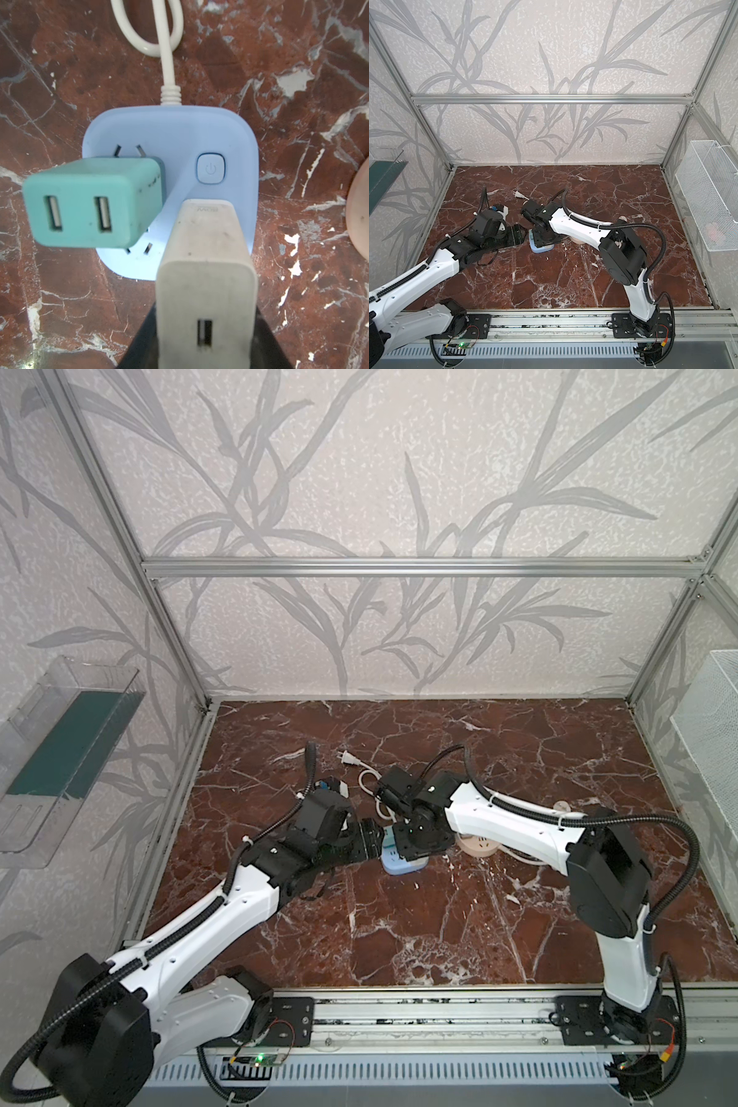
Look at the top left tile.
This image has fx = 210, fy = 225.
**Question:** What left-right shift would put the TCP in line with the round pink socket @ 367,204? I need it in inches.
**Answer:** Just about 4.0 inches to the right.

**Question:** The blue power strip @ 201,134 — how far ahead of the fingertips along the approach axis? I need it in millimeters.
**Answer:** Around 47 millimeters forward.

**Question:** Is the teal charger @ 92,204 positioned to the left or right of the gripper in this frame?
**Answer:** Looks like left.

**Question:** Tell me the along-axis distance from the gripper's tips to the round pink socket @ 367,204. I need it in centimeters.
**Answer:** 4.4 centimeters in the pointing direction.

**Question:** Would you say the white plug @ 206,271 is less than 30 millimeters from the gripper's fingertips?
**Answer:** No.

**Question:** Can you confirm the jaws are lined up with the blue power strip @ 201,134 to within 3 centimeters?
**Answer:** No.

